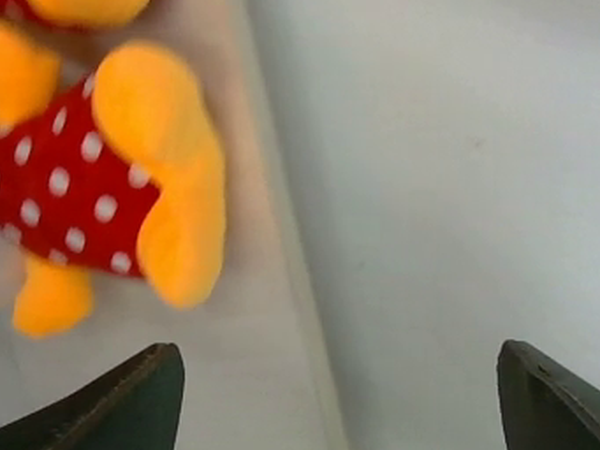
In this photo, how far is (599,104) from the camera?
287mm

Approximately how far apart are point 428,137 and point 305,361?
12.0 cm

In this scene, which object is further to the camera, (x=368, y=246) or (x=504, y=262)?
(x=368, y=246)

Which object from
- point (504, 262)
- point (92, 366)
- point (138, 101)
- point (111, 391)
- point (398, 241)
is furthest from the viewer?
point (92, 366)

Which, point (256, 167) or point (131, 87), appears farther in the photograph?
point (256, 167)

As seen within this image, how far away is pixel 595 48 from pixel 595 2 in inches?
0.71

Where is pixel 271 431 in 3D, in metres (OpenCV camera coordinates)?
(-0.013, 0.098, 0.321)

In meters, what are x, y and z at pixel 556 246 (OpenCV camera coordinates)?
(0.116, 0.010, 0.305)

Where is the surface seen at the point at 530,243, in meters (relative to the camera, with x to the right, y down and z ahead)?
(0.106, 0.009, 0.311)

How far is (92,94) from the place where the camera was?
0.843 ft

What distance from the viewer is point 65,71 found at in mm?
300

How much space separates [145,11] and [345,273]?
0.158 meters

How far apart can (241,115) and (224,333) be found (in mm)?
102

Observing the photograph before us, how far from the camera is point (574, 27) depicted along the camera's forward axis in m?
0.287

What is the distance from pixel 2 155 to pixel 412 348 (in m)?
0.210

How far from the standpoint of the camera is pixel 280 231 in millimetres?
303

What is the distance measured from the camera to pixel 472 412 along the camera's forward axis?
33.8cm

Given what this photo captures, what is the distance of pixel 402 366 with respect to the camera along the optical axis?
0.353 metres

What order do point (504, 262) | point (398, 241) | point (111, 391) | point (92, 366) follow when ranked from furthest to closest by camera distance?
point (92, 366), point (398, 241), point (504, 262), point (111, 391)

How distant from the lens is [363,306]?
0.359 metres

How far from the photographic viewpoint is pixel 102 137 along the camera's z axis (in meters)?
0.255

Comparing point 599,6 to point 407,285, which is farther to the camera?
point 407,285

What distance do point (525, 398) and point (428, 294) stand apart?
0.713 ft
